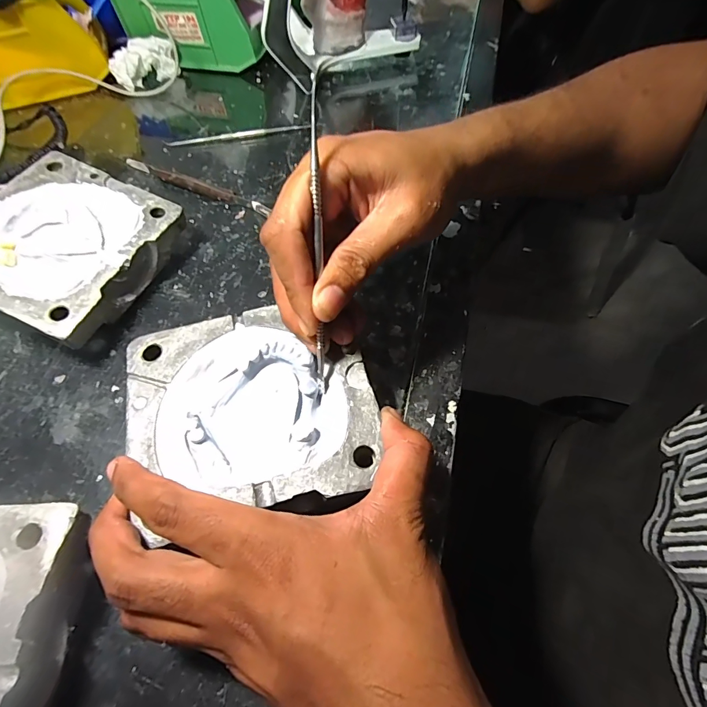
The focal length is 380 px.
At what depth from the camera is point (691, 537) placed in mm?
188

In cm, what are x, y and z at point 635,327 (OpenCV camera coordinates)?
(86.9, -8.1, 118.2)

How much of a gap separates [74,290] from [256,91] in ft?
1.143

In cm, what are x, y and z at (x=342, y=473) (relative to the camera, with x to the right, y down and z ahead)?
(-0.5, 5.7, 18.2)

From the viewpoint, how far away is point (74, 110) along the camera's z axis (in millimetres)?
459

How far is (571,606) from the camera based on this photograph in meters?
0.270

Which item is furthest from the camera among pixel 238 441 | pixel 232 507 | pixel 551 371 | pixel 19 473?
pixel 551 371

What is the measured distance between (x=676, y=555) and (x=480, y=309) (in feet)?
3.563

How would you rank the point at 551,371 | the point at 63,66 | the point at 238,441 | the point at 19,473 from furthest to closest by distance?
the point at 551,371
the point at 63,66
the point at 19,473
the point at 238,441

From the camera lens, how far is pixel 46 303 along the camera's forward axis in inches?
9.61

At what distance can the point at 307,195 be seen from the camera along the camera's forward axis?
0.170 meters

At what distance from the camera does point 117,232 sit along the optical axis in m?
0.272

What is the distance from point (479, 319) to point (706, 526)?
3.525 feet

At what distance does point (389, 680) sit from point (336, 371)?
0.129 meters

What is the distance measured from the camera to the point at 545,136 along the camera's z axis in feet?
0.749

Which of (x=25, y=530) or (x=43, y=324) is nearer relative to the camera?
(x=25, y=530)

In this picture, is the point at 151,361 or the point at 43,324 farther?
the point at 43,324

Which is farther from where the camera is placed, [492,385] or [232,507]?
[492,385]

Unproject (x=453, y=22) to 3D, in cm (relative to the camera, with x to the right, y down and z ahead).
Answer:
(13.6, -44.8, 51.9)

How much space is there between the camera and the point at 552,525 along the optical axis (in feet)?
1.069

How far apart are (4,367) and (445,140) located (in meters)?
0.327

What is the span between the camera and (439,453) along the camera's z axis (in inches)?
8.91

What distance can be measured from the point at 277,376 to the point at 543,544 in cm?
27.7
